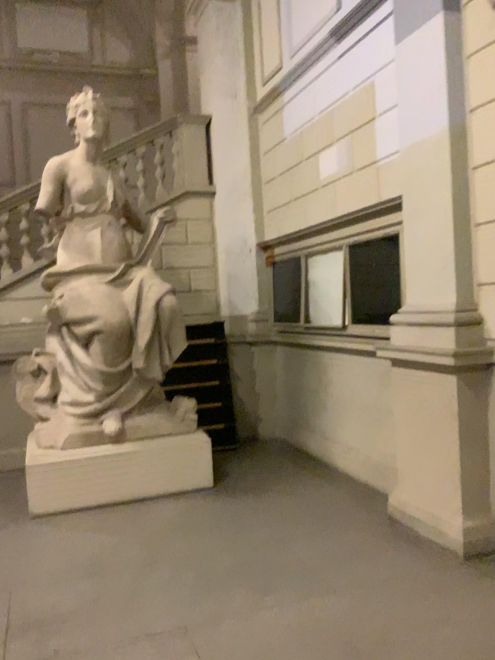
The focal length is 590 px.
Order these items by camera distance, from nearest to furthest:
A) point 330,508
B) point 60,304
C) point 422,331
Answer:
point 422,331
point 330,508
point 60,304

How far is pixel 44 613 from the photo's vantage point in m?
3.17

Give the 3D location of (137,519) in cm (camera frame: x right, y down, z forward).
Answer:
(-84, 145, 450)

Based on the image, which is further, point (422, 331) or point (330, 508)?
point (330, 508)

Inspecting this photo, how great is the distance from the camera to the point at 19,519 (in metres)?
4.61

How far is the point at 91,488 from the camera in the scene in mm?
4869

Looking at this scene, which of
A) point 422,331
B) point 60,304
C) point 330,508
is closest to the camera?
point 422,331

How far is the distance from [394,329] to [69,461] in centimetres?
281

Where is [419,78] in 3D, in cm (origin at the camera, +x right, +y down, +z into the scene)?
(120, -176, 412)

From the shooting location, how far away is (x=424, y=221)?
4.06m

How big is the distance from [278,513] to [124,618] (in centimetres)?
166

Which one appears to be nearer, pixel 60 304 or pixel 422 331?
pixel 422 331

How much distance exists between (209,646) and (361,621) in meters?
0.77

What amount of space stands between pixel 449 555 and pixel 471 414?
881 millimetres

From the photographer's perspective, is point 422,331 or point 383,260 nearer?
point 422,331

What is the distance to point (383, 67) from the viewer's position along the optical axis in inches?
182

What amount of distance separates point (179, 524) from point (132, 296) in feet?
6.17

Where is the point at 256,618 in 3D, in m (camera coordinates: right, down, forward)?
(0.05, 1.48, 3.03)

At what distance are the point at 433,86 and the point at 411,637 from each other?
330cm

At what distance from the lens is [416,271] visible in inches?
164

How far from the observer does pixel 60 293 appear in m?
4.94

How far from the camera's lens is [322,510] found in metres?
4.50

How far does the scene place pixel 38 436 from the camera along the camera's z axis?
4967 millimetres
